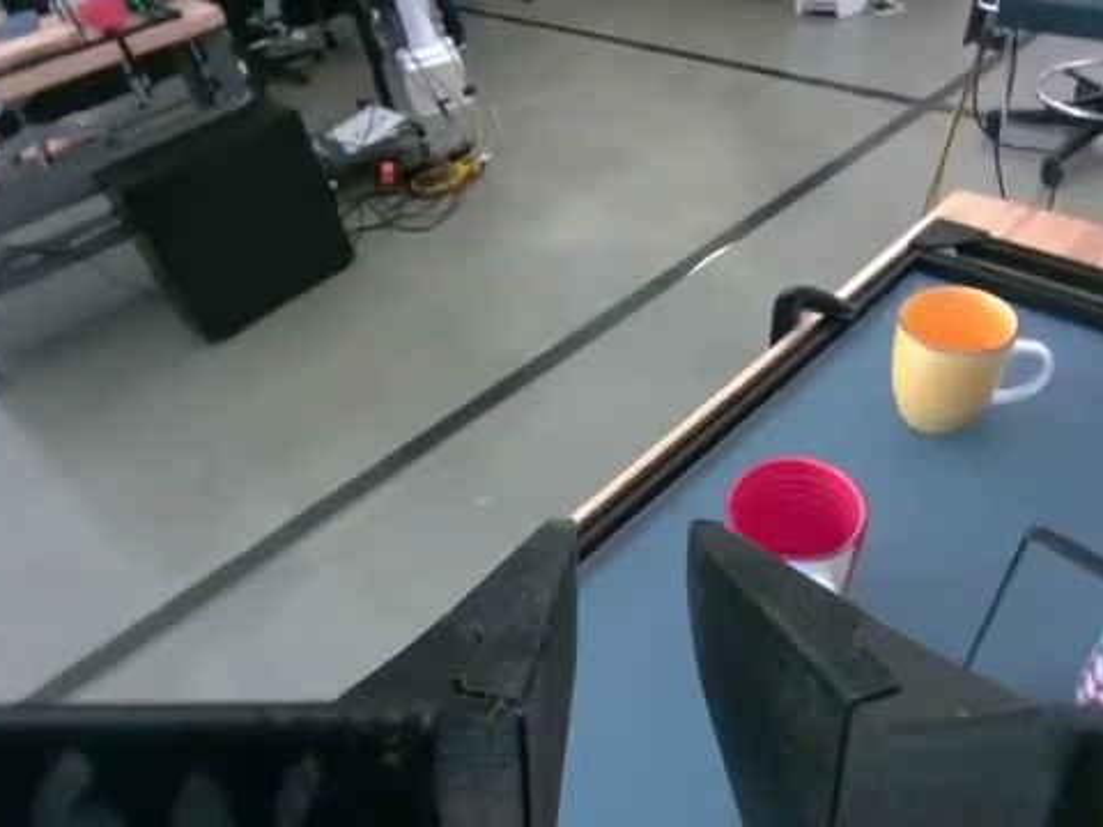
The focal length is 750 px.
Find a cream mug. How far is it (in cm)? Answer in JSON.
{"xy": [954, 348], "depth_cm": 60.8}
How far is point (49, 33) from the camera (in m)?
2.053
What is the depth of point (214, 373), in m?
2.347
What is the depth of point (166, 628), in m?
1.650
